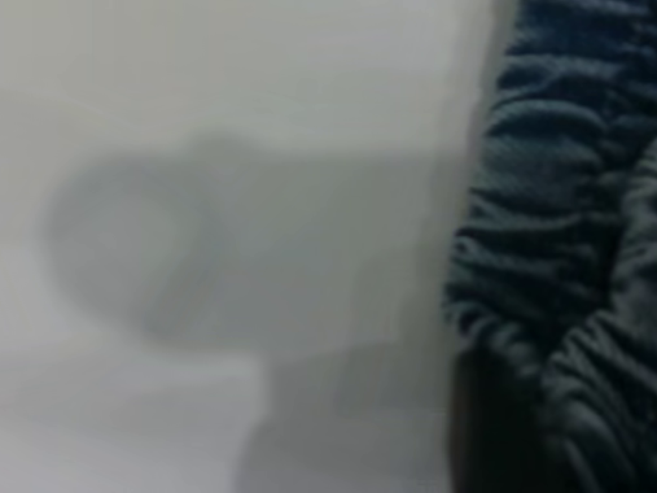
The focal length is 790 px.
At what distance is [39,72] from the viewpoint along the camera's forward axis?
0.115m

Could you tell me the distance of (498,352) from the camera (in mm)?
117

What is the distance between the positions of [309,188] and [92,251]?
3.3cm

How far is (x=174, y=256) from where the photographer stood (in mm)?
116

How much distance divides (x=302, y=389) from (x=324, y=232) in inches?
0.92

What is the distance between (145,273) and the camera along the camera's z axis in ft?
0.380

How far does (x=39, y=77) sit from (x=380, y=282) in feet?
0.190

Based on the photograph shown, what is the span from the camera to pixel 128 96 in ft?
0.380

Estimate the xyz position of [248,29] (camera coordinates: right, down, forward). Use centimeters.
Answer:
(-1.2, -3.2, 11.5)

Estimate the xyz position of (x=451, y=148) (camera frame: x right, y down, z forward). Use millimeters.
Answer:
(19, -15, 121)

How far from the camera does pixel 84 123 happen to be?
11.5 centimetres

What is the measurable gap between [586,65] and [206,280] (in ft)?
0.221

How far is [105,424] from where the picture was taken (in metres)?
0.115

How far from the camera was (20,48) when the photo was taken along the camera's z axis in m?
0.114

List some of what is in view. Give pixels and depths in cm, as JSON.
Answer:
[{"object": "ruched waistband", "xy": [592, 241], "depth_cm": 12.2}]
